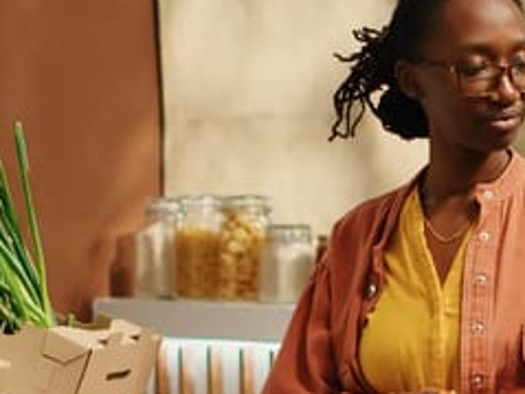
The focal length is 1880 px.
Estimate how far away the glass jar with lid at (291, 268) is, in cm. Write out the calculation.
Edges: (293, 223), (282, 304)
Physical span ≈ 21.8 cm
Span in the image = √((293 - 282)² + (304 - 223)²) = 82 px
Distance = focal length · physical span / span in the image = 1880 · 21.8 / 82 = 499.8 cm
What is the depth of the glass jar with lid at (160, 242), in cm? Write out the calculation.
Edges: (160, 197), (154, 298)
Physical span ≈ 28.9 cm
Span in the image = √((160 - 154)² + (298 - 197)²) = 101 px
Distance = focal length · physical span / span in the image = 1880 · 28.9 / 101 = 537.9 cm
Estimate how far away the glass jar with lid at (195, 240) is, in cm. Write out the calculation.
Edges: (200, 195), (193, 299)
Physical span ≈ 29.2 cm
Span in the image = √((200 - 193)² + (299 - 195)²) = 104 px
Distance = focal length · physical span / span in the image = 1880 · 29.2 / 104 = 527.8 cm
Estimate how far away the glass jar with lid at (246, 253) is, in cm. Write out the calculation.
Edges: (247, 195), (237, 300)
Physical span ≈ 29.2 cm
Span in the image = √((247 - 237)² + (300 - 195)²) = 105 px
Distance = focal length · physical span / span in the image = 1880 · 29.2 / 105 = 522.8 cm
